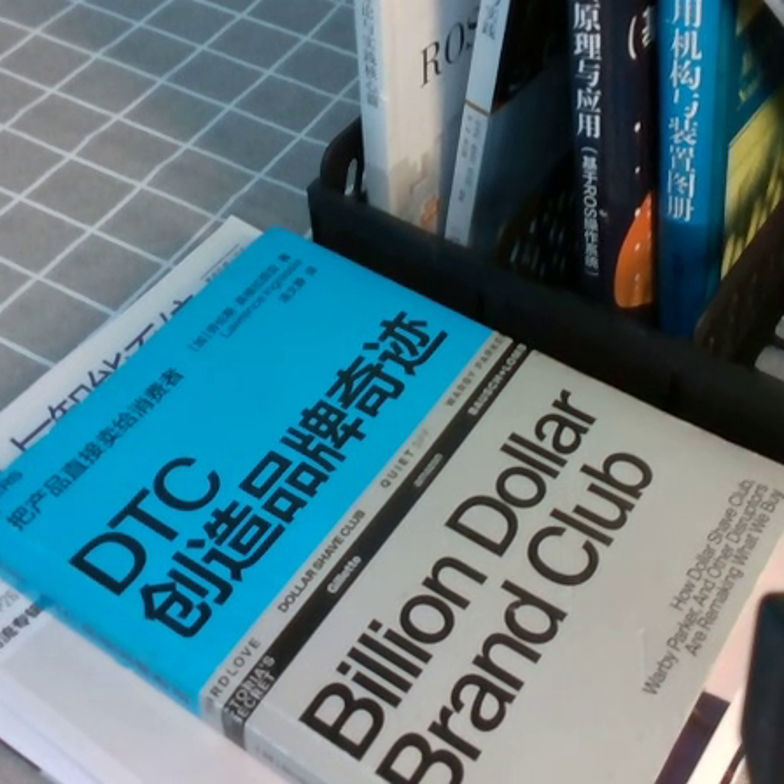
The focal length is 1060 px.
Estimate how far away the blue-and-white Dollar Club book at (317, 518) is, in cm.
36.4
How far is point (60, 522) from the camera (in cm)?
36.0
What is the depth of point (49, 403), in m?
0.422
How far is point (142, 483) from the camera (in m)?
0.369
